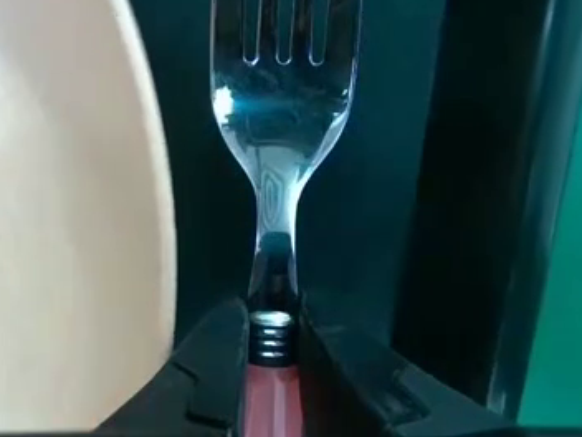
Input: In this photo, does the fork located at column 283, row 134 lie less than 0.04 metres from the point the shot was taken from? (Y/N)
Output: N
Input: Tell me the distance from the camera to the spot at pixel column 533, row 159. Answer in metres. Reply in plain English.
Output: 0.104 metres, roughly.
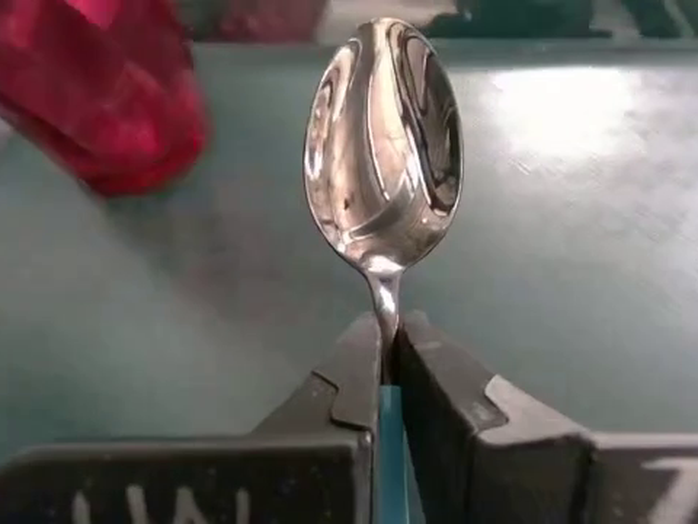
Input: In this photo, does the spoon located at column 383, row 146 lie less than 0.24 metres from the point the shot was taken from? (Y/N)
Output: Y
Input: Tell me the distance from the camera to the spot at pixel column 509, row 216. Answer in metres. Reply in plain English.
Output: 0.163 metres, roughly.
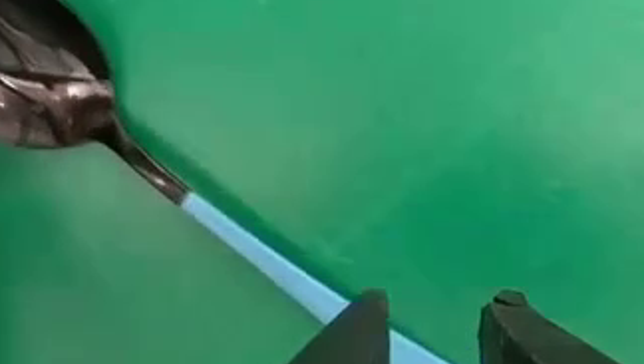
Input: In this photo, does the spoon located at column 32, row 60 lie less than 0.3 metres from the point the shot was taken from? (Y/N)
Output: Y
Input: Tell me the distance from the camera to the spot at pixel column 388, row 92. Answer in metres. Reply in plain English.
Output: 0.162 metres, roughly.
